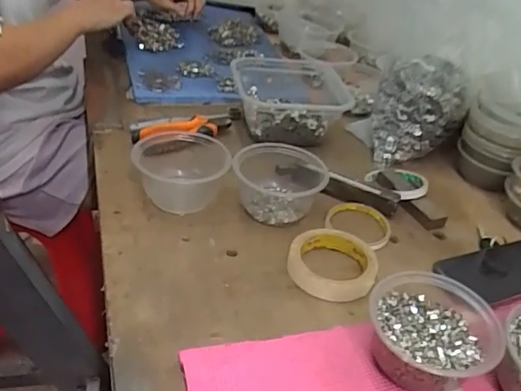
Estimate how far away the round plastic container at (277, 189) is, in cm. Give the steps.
Edges: (236, 177), (329, 177)
True size ≈ 12.0 cm
Apparent size = 329 - 236 = 93 px
Focal length ≈ 500 px
Distance = focal length × true size / apparent size = 500 × 12.0 / 93 = 64.5 cm
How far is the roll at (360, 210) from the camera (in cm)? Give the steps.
Edges: (328, 210), (389, 239)
True size ≈ 8.7 cm
Apparent size = √((389 - 328)² + (239 - 210)²) = 68 px
Distance = focal length × true size / apparent size = 500 × 8.7 / 68 = 64.0 cm
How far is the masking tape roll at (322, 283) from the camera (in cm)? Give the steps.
Edges: (286, 265), (378, 265)
True size ≈ 10.3 cm
Apparent size = 378 - 286 = 92 px
Distance = focal length × true size / apparent size = 500 × 10.3 / 92 = 56.0 cm
